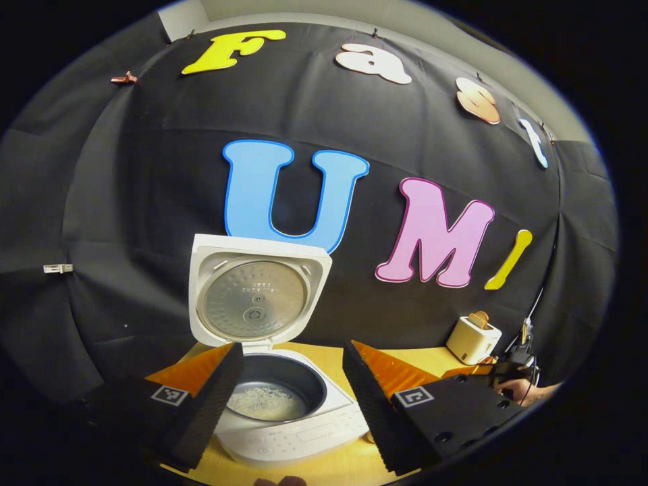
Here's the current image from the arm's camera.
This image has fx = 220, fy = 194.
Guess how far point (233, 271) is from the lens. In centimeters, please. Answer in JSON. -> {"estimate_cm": 30.7}
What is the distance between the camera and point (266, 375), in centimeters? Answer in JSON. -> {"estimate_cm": 37.8}
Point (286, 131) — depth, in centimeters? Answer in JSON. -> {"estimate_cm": 43.8}
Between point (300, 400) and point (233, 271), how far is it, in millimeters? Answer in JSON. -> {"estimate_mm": 344}
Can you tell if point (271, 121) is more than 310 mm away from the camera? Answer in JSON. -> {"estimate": true}
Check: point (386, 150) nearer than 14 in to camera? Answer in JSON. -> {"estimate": false}
